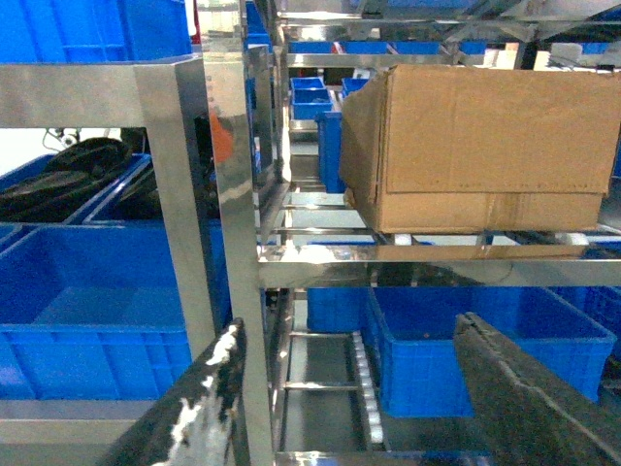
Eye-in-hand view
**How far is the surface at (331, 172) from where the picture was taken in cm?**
Approximately 91.1 centimetres

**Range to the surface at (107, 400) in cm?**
Approximately 63.0 centimetres

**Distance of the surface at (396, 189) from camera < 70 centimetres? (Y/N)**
Y

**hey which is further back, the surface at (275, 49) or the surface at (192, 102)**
The surface at (275, 49)

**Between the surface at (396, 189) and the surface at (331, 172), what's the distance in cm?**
Approximately 44.6 centimetres

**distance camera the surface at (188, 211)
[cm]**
Approximately 42.7 centimetres

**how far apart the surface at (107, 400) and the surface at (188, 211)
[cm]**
Approximately 40.8 centimetres

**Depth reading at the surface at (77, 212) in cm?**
Approximately 87.8 centimetres

